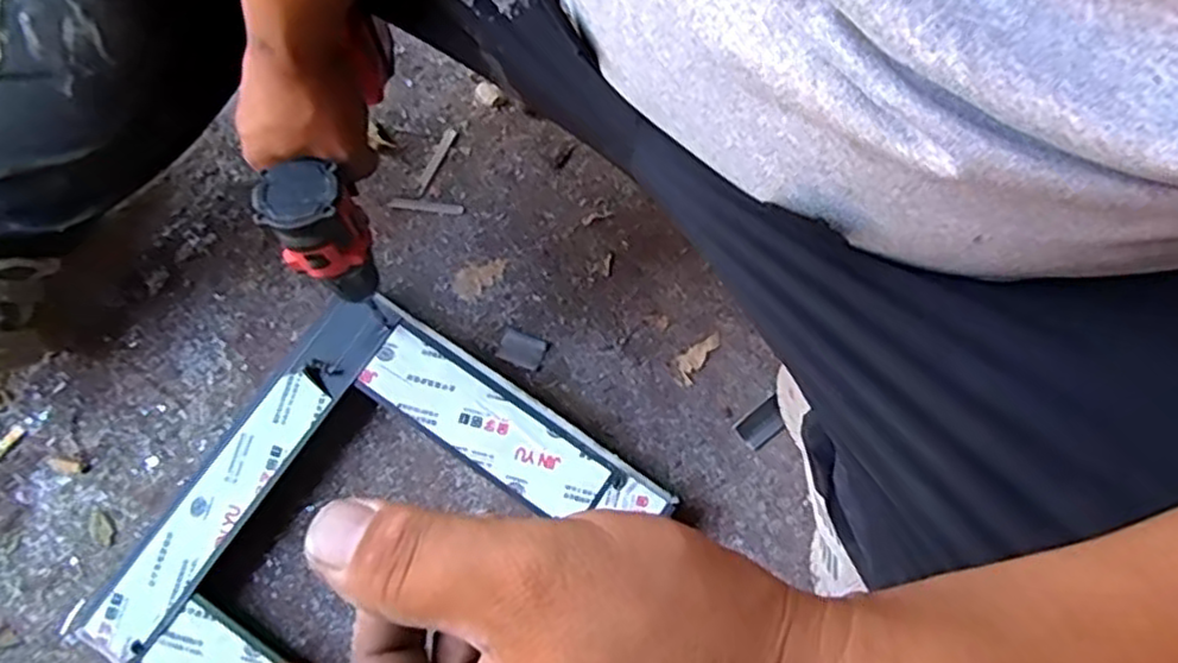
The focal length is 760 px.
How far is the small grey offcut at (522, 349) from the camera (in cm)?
74.6
